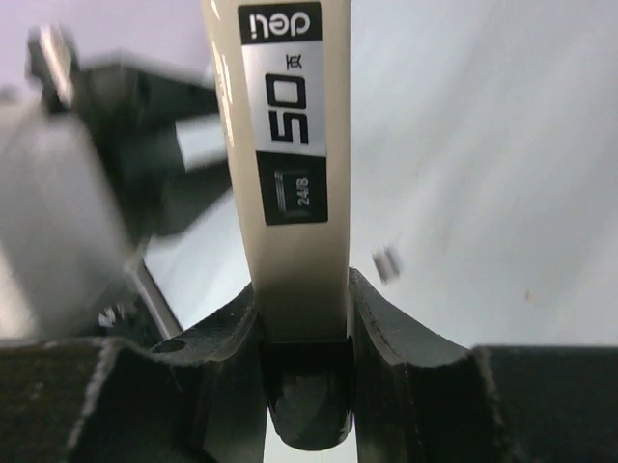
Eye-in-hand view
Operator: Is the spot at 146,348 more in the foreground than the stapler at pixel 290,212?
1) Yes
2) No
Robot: 2)
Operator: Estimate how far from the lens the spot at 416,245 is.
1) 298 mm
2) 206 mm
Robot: 1)
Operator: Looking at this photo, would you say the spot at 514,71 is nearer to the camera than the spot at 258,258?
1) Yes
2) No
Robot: 2)
